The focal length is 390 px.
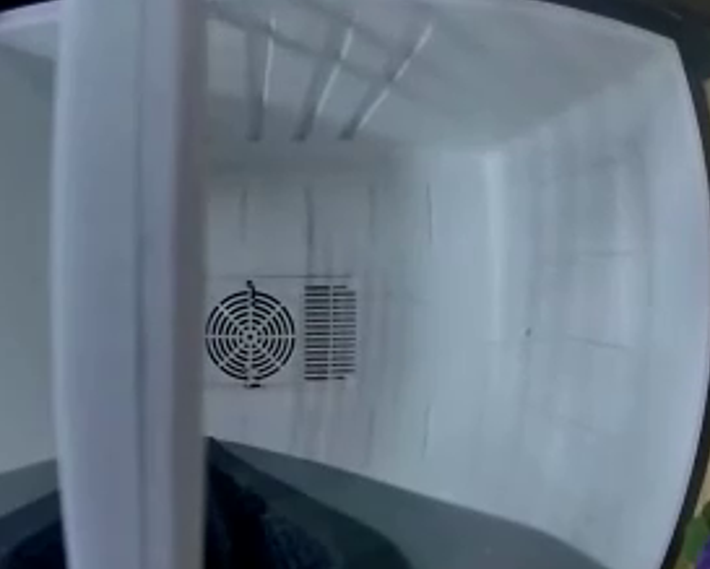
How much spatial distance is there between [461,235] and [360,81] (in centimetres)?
21.3

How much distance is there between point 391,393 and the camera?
40.0 cm

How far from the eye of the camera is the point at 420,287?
15.79 inches

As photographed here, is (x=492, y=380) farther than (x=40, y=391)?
Yes

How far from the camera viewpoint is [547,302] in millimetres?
392

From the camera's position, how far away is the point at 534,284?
1.317 feet

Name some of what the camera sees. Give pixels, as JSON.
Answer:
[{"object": "shelf", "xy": [133, 92]}]

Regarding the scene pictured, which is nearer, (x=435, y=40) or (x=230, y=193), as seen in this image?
(x=435, y=40)

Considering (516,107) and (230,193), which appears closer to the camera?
(516,107)

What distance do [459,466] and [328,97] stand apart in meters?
0.38

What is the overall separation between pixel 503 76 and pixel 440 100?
0.153ft

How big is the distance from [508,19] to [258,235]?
9.98 inches

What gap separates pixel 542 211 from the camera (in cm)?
38.8

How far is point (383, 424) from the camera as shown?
1.315 ft

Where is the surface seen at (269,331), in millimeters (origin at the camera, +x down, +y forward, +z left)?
(44, 360, 76)

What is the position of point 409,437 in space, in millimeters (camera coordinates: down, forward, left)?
(153, 410, -61)

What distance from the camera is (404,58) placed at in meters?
0.21

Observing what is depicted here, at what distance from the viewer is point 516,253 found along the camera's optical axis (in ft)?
1.34
